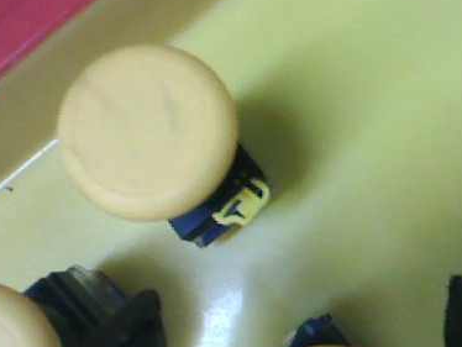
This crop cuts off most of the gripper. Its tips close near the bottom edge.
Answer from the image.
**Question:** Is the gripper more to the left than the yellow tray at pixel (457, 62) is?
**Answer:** yes

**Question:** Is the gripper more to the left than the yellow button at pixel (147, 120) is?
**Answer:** no

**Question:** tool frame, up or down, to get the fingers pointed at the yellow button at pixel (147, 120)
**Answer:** up

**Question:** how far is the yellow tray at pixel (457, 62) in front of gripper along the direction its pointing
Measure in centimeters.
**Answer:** 11 centimeters

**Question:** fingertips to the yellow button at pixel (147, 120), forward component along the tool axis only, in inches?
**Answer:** 1 inch

